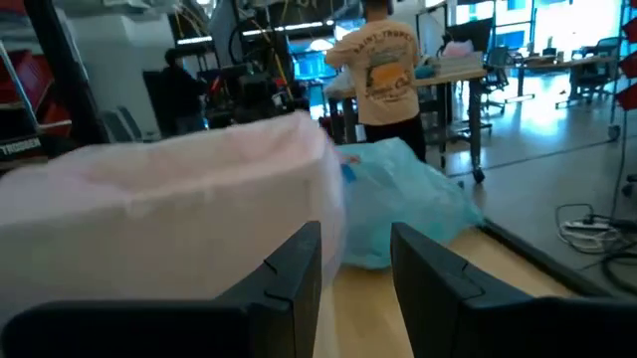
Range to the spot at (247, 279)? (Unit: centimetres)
Approximately 6.7cm.
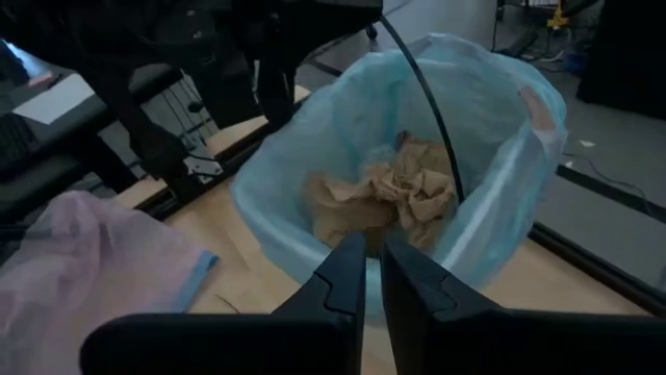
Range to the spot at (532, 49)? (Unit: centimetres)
Approximately 210.0cm.
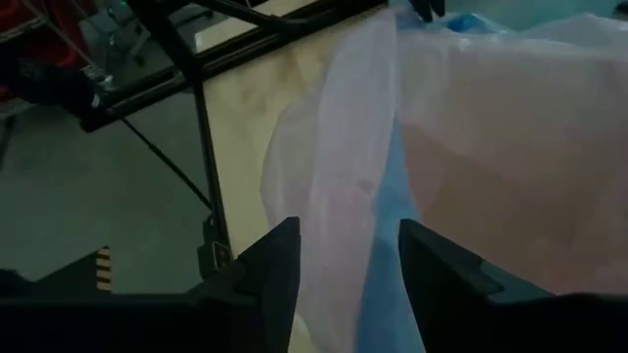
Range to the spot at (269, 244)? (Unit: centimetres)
Approximately 8.2cm.
